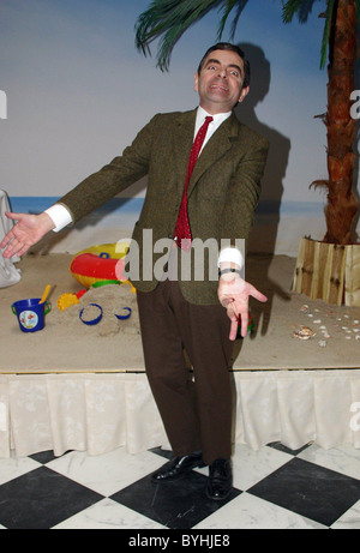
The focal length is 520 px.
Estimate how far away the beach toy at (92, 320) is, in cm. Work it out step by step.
Endpoints: (79, 314), (102, 314)
Actual size ≈ 11.4 cm
Size in the image = 102 - 79 = 23 px
Depth = focal length · actual size / size in the image = 520 · 11.4 / 23 = 257.7 cm
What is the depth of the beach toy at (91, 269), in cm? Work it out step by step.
Endpoints: (69, 264), (126, 253)
Actual size ≈ 35.2 cm
Size in the image = √((126 - 69)² + (264 - 253)²) = 58 px
Depth = focal length · actual size / size in the image = 520 · 35.2 / 58 = 315.6 cm
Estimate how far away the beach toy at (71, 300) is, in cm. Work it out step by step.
Endpoints: (56, 305), (86, 291)
Actual size ≈ 17.3 cm
Size in the image = √((86 - 56)² + (305 - 291)²) = 33 px
Depth = focal length · actual size / size in the image = 520 · 17.3 / 33 = 272.6 cm
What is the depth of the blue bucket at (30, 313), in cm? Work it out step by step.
Endpoints: (11, 309), (50, 309)
Actual size ≈ 18.1 cm
Size in the image = 50 - 11 = 39 px
Depth = focal length · actual size / size in the image = 520 · 18.1 / 39 = 241.3 cm
